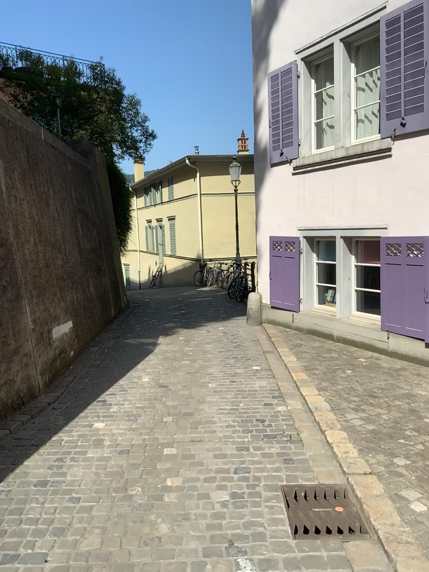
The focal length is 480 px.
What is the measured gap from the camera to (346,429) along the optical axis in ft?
11.4

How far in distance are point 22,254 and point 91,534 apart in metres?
2.89

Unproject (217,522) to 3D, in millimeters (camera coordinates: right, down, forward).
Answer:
(7, 1197, 2400)

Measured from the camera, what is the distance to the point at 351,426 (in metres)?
3.50

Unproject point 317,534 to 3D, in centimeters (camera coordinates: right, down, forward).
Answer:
(49, 120, 231)

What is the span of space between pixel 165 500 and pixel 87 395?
2172 mm

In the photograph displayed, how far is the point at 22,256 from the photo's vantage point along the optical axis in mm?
4488

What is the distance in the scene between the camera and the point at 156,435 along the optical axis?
3541mm

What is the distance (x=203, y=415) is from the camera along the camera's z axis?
155 inches

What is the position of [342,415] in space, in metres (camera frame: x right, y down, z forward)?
(0.98, 1.02, 3.71)

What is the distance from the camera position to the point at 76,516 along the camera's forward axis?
8.18 ft

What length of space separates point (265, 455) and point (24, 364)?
7.55 feet

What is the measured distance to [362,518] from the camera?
7.84 feet

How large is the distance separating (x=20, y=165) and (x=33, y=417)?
2.49 metres

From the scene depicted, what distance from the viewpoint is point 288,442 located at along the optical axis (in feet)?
11.1

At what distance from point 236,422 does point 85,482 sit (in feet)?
4.32

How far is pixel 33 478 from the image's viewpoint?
2.94 m
